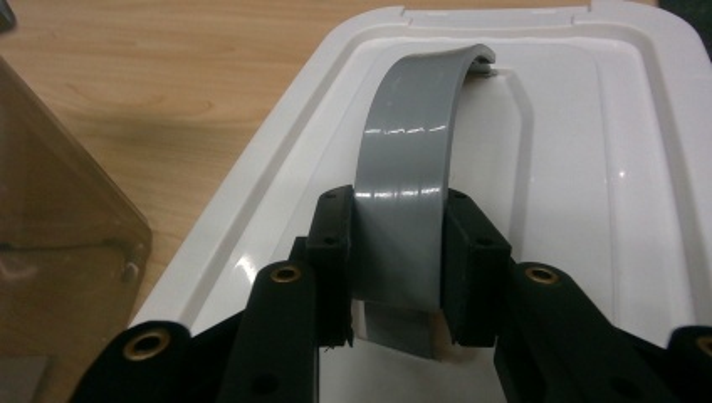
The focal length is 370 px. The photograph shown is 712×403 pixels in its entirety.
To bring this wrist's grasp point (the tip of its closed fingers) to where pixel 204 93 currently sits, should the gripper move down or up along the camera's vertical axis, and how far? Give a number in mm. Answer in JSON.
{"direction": "up", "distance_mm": 83}

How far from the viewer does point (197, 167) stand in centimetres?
21.8

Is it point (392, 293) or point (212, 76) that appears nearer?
point (392, 293)

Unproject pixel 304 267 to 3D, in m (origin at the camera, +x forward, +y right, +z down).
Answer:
(0.073, -0.010, 0.013)

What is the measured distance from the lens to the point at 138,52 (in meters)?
0.30

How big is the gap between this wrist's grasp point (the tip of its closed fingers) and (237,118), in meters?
0.16

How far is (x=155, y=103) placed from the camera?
259 millimetres

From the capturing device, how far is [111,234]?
0.20 m

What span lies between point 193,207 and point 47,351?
0.296 ft

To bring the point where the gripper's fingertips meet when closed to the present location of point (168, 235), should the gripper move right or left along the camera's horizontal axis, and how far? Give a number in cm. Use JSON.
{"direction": "left", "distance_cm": 10.8}

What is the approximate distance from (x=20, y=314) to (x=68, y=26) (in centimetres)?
30.0

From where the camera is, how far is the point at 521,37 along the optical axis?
22.1cm

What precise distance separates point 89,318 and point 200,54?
207mm

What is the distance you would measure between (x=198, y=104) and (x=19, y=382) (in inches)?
6.95

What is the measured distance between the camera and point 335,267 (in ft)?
0.24

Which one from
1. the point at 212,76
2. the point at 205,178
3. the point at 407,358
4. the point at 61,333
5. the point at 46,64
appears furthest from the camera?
the point at 46,64

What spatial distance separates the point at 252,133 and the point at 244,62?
0.08 m

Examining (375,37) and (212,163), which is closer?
(212,163)

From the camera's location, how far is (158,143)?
23.5cm

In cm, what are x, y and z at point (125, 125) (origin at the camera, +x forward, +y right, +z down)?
(24.9, -15.8, -5.2)

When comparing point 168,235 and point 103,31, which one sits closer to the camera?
point 168,235

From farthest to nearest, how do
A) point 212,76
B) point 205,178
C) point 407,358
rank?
point 212,76 > point 205,178 > point 407,358

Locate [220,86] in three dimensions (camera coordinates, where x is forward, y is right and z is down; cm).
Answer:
(26.0, -9.6, -8.2)

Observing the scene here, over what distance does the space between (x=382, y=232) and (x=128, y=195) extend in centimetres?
18.4

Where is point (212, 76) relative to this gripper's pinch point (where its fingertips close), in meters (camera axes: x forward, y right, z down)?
(0.156, -0.114, -0.099)

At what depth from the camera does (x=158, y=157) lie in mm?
227

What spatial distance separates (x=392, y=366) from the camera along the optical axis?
0.12 meters
